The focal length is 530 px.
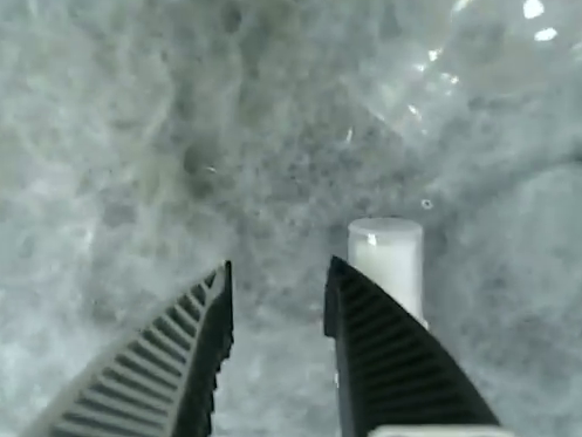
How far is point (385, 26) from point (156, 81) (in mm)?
51

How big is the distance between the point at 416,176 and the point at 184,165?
5.3 centimetres

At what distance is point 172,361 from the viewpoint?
0.097 m

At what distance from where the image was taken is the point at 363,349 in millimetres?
100

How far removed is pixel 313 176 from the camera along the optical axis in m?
0.122

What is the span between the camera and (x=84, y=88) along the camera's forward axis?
117 millimetres

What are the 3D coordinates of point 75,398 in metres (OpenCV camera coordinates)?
(-0.036, 0.030, 0.088)

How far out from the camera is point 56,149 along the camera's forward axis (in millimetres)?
122

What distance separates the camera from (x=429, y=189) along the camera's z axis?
0.122 metres

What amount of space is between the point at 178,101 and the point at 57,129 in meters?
0.029

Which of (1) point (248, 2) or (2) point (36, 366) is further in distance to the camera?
(2) point (36, 366)

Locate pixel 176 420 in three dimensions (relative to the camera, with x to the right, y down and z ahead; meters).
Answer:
(-0.018, 0.032, 0.084)

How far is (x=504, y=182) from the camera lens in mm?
121

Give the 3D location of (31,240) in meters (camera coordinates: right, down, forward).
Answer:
(-0.064, 0.005, 0.129)

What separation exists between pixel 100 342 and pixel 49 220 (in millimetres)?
35

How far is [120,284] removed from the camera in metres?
0.133

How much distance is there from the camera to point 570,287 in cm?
12.9

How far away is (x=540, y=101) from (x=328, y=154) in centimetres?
4.7

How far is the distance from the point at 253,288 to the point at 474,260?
0.178 feet
